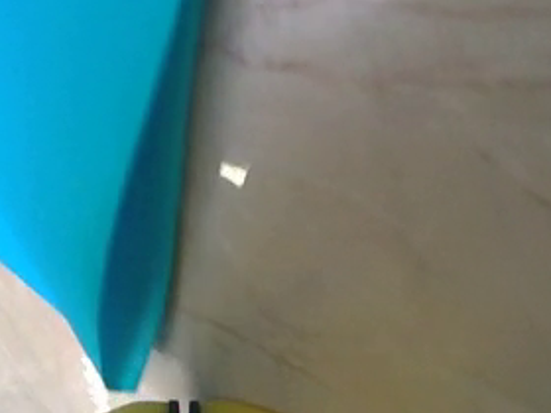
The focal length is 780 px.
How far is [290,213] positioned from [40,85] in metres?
0.027

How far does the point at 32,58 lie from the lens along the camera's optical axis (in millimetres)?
69

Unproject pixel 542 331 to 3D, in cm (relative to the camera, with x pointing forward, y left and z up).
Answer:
(6.0, -1.9, -0.9)

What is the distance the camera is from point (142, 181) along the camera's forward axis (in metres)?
0.072

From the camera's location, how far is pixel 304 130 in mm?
60

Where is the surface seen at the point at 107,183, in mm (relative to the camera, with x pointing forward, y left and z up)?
(75, 17, 2)

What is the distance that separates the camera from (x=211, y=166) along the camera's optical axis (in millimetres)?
68

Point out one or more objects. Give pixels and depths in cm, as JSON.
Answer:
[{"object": "bare glossy table", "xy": [496, 168], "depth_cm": 5.3}]

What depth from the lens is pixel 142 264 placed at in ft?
0.268

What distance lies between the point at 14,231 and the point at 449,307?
5.4cm

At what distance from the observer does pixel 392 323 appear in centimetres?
6.8

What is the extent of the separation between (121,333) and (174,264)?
16 mm

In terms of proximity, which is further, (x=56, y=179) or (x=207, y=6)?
(x=56, y=179)

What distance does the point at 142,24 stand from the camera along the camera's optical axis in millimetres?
59

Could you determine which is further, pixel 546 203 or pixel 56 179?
pixel 56 179

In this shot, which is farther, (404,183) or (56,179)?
(56,179)

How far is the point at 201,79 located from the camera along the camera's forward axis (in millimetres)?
62

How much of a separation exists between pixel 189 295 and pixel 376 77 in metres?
0.038
